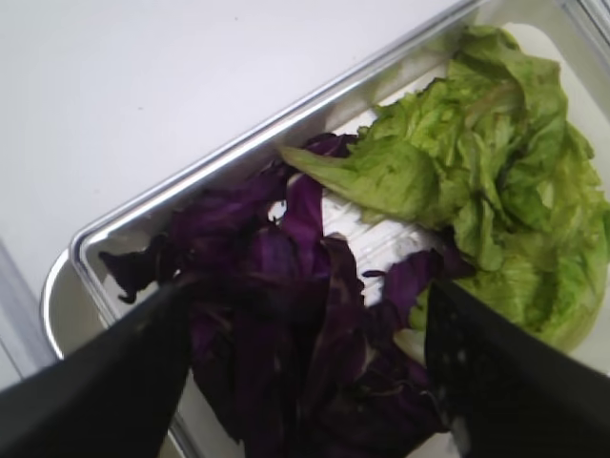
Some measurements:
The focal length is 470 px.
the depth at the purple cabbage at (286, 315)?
It's roughly 6.3 inches from the lens.

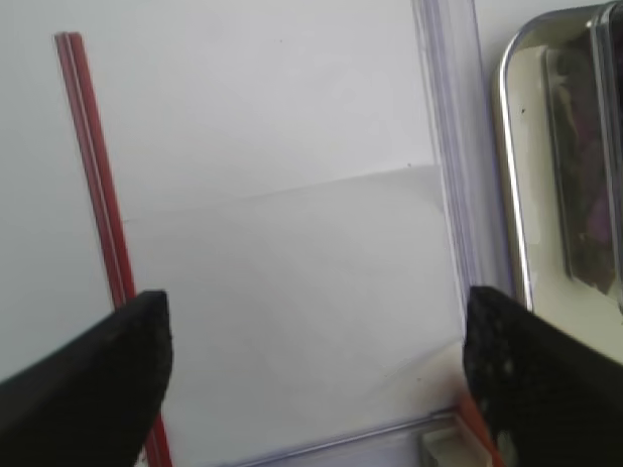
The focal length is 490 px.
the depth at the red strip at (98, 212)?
It's roughly 8.9 inches from the lens.

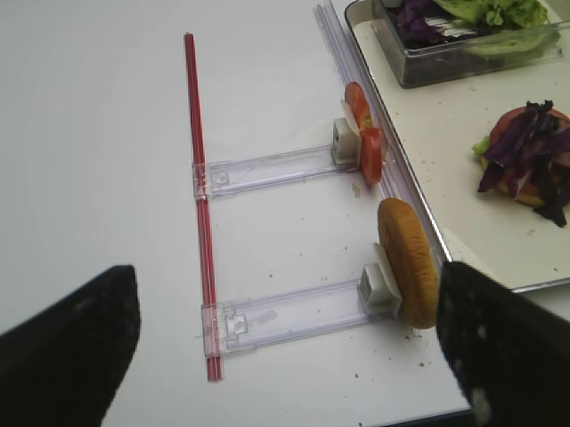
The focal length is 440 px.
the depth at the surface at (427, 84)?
It's roughly 17.9 inches from the lens.

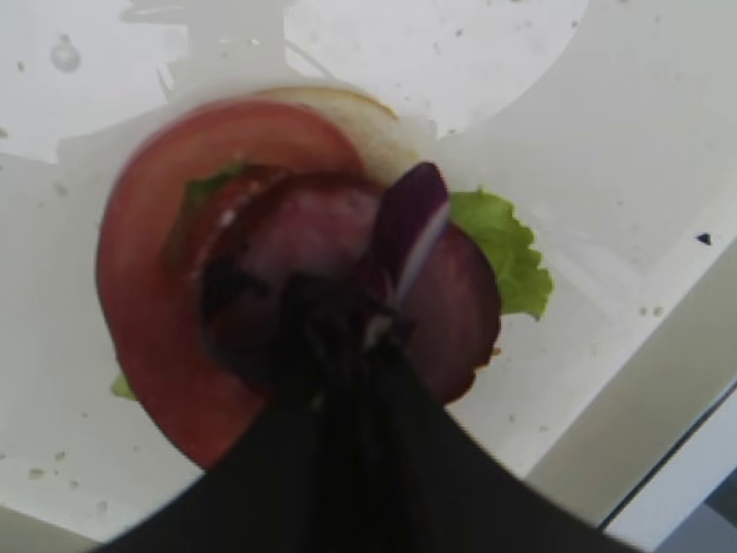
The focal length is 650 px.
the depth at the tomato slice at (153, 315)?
It's roughly 5.4 inches from the lens.

